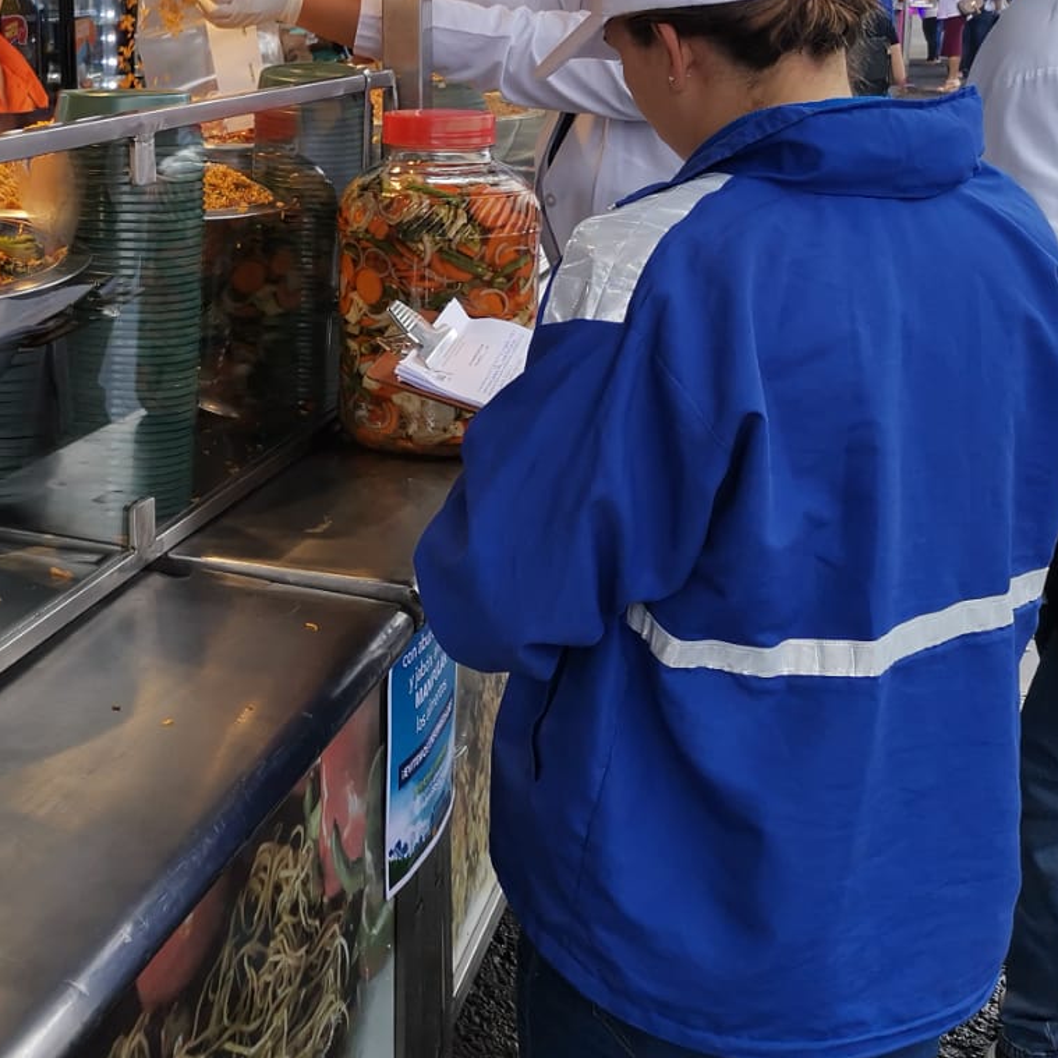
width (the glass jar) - 0.21 m
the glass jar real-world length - 0.35 m
